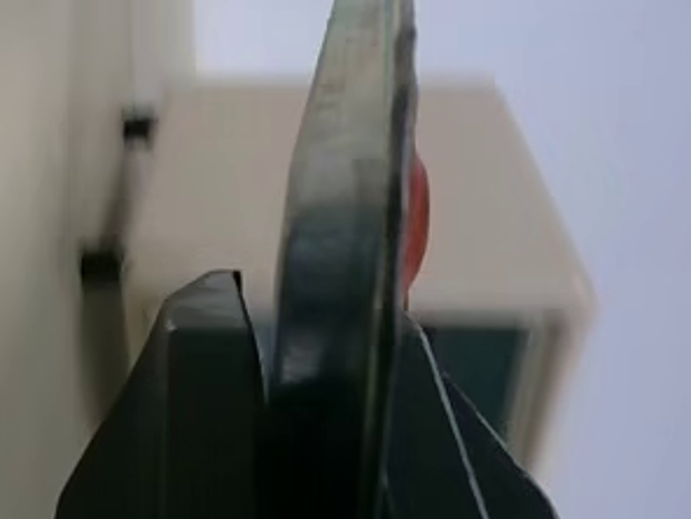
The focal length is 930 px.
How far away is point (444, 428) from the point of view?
71mm

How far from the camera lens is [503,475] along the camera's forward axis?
2.76 inches

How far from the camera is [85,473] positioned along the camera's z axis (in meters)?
0.07

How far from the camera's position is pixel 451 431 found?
2.79 inches

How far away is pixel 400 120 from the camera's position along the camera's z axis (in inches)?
2.59

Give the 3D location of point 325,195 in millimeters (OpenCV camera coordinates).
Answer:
(-2, -5, 66)

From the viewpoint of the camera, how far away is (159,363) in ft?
0.24

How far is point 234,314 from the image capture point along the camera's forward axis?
79 millimetres

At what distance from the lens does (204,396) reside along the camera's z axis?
0.227ft

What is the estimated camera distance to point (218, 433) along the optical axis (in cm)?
6.6
